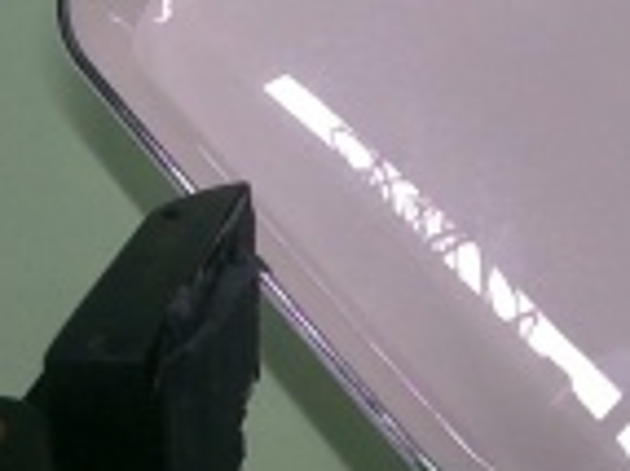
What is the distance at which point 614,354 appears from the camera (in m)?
0.153

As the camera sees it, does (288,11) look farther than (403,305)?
Yes

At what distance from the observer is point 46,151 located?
0.625 ft

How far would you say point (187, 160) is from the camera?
0.181m

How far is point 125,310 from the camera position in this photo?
7.8cm

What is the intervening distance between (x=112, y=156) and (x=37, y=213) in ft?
0.056

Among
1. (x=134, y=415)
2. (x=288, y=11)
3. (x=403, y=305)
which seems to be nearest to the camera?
(x=134, y=415)

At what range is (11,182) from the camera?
0.189m

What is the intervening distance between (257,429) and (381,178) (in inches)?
1.95

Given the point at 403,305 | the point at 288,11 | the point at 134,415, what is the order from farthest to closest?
the point at 288,11
the point at 403,305
the point at 134,415

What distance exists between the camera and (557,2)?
0.609 ft

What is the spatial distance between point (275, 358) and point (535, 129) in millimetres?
63

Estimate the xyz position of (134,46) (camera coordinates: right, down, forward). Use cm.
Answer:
(-3.5, -3.8, 19.4)

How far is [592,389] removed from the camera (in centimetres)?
15.1

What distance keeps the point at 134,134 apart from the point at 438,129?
5.5cm

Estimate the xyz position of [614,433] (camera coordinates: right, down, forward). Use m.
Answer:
(0.047, 0.031, 0.147)

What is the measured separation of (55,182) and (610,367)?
0.107 metres

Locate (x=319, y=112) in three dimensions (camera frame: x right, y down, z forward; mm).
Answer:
(1, -24, 183)

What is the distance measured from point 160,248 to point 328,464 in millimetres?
76

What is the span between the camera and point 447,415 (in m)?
0.153

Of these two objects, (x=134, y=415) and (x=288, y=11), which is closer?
(x=134, y=415)

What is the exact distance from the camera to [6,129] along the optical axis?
19.5 centimetres
